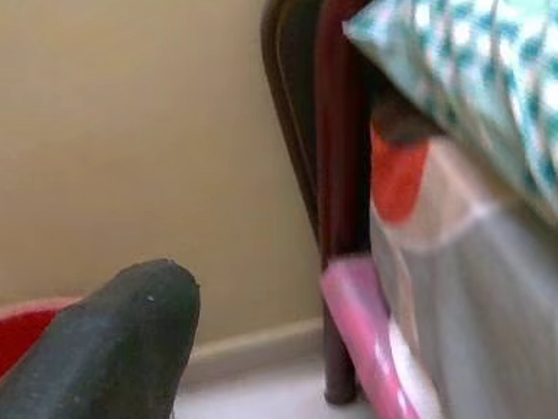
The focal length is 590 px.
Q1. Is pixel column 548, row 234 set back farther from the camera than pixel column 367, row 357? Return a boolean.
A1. False

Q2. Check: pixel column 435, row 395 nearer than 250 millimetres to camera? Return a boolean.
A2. False

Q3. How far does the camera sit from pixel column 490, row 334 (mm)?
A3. 405 millimetres

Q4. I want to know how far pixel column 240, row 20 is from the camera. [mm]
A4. 667 millimetres

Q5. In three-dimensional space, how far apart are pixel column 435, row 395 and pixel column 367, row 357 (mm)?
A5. 100 millimetres

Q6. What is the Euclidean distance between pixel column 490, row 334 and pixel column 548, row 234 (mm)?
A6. 89 millimetres

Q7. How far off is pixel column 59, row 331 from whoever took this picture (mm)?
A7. 72 millimetres

